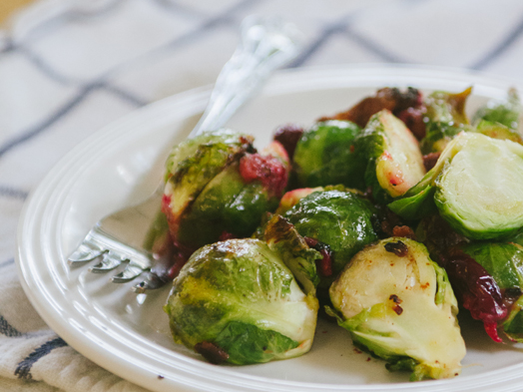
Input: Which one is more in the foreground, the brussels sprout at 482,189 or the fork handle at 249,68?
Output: The brussels sprout, by the look of it.
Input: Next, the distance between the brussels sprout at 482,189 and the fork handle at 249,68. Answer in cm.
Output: Estimated: 12.9 centimetres.
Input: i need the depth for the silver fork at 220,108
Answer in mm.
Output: Approximately 465 millimetres.
